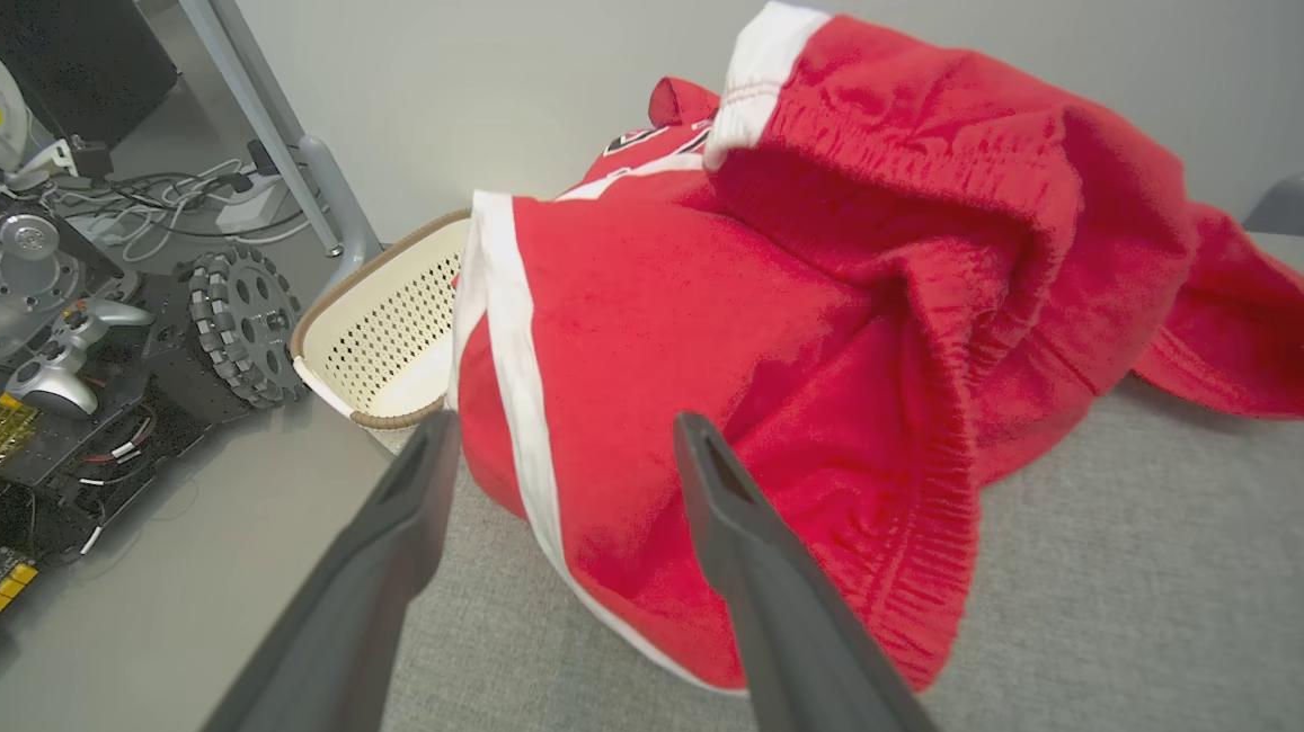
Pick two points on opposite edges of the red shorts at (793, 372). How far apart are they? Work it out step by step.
Actual size ≈ 16.6 cm
Edges: (545, 552), (1135, 127)
Apparent size = √((1135 - 545)² + (552 - 127)²) = 727 px
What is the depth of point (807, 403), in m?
0.14
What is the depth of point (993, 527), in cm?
15.6
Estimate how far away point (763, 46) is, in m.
0.15
